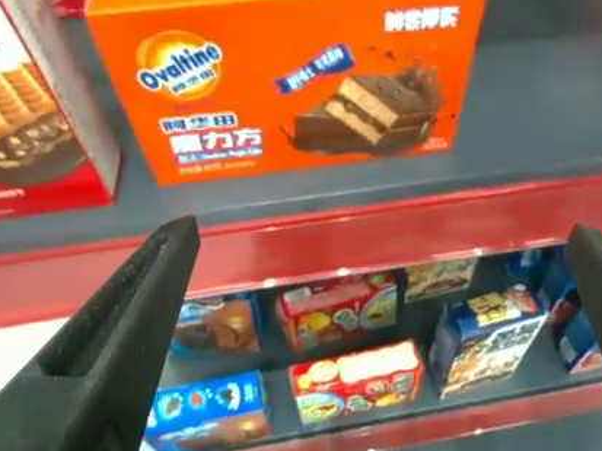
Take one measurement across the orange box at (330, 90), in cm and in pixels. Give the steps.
Real span ~ 18.6 cm
Endpoints: (117, 90), (464, 90)
Span in pixels = 464 - 117 = 347 px
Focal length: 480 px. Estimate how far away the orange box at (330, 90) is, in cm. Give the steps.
Distance from the camera = focal length * real span / span in pixels = 480 * 18.6 / 347 = 25.7 cm
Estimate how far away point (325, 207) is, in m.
0.296
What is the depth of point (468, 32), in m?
0.242
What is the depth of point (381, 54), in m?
0.244
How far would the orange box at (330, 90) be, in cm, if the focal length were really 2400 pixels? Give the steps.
Distance from the camera = focal length * real span / span in pixels = 2400 * 18.6 / 347 = 128.6 cm
